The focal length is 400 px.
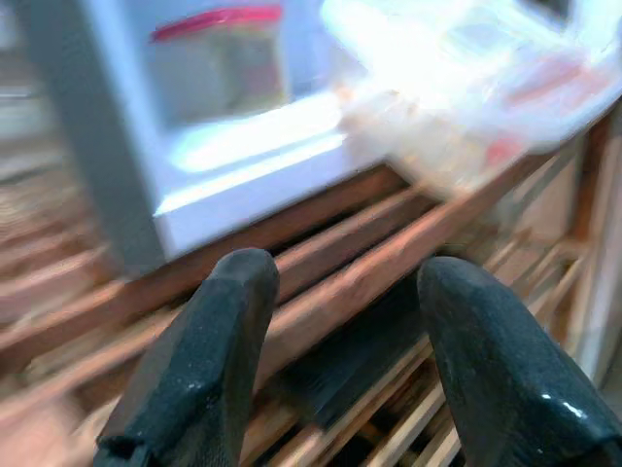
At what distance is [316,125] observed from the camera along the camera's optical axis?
227 millimetres

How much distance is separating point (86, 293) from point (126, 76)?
99 millimetres

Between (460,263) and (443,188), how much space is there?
6.39 inches

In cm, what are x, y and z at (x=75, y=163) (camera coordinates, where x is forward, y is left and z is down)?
(14.2, 8.6, -2.5)

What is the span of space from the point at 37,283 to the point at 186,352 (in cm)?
15.6

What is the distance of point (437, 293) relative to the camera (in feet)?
0.29

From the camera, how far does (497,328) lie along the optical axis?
66 mm

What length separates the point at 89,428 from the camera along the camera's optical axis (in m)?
0.12

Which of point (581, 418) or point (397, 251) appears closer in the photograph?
point (581, 418)

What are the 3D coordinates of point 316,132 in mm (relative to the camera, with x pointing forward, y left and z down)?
(224, -1, -57)

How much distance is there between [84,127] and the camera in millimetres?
142

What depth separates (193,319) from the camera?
6.7 centimetres

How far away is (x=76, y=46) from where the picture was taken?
0.446 ft

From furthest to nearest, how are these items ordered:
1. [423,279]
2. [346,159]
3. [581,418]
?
[346,159] > [423,279] > [581,418]

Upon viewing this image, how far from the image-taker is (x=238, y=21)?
251 millimetres

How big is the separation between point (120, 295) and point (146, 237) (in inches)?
1.07

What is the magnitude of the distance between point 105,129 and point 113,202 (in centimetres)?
2.7

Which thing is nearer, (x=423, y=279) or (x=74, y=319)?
(x=423, y=279)

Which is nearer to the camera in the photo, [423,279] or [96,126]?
[423,279]

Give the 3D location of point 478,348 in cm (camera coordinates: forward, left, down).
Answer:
(6.9, -2.9, 2.0)

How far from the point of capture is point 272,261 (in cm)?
10.0

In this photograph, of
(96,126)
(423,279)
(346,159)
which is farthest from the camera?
(346,159)

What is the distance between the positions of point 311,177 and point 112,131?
102mm
